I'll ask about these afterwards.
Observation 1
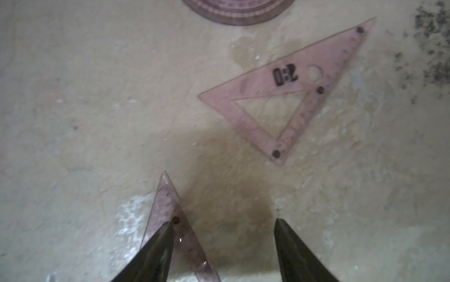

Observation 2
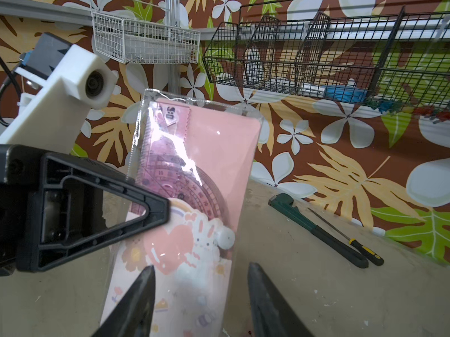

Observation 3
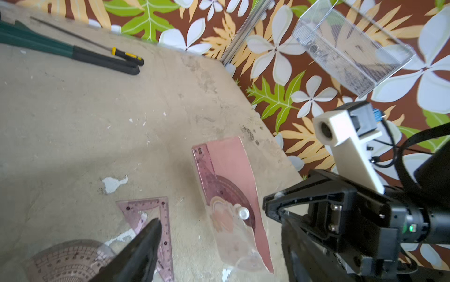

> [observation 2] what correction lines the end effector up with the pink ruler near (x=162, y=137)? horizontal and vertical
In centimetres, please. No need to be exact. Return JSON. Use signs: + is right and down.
{"right_cm": -3, "down_cm": -5}
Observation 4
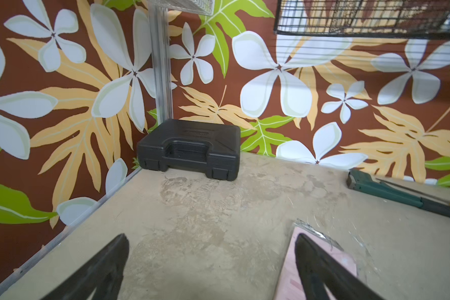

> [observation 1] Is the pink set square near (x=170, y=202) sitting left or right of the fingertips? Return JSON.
{"result": "left"}
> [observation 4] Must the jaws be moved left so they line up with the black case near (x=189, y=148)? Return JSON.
{"result": true}
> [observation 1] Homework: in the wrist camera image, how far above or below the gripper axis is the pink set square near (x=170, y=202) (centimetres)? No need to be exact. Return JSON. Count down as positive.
{"down_cm": -1}
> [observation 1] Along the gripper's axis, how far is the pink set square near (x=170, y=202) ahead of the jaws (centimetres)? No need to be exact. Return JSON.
{"result_cm": 1}
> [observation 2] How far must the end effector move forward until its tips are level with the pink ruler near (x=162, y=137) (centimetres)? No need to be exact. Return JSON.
{"result_cm": 6}
